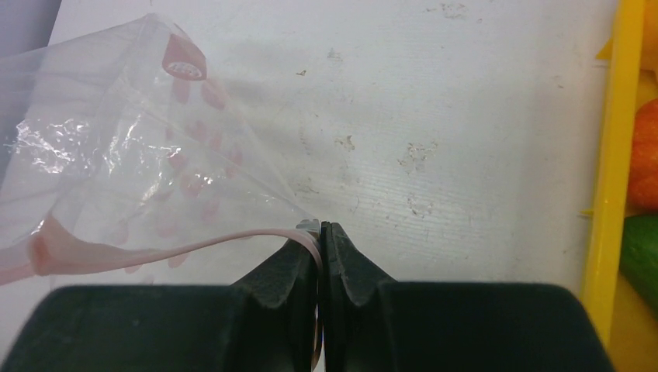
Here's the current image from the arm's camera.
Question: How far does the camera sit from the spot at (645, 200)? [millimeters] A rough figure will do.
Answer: It's about 212 mm away.

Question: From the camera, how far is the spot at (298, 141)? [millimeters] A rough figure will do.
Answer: Depth: 347 mm.

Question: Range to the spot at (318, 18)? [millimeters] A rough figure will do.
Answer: About 365 mm.

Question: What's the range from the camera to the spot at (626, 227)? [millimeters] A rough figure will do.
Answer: Its depth is about 216 mm.

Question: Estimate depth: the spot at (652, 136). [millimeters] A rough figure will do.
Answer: I'd estimate 207 mm.

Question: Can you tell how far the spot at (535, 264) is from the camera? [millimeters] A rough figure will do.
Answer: Around 261 mm.

